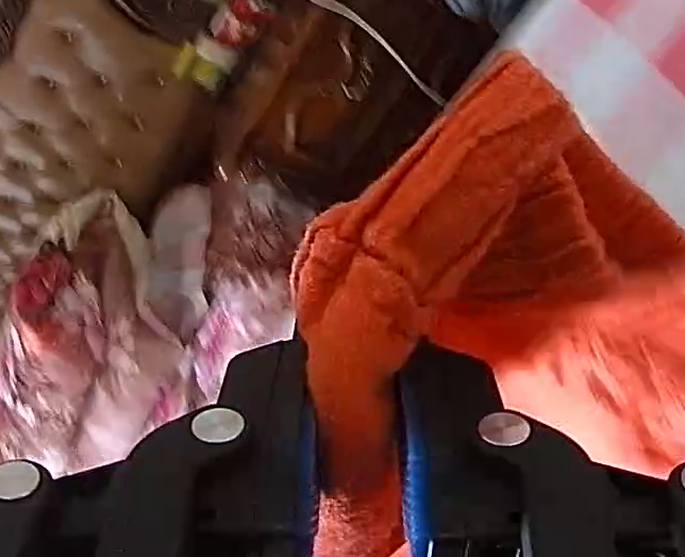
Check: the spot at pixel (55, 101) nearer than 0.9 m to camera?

no

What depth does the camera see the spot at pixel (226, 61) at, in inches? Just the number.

53.0

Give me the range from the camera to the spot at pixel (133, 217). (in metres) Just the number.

1.636

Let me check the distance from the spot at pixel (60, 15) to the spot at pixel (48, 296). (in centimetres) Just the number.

64.5

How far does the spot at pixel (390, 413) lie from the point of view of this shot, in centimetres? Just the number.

10.3

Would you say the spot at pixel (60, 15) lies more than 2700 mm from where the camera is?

no

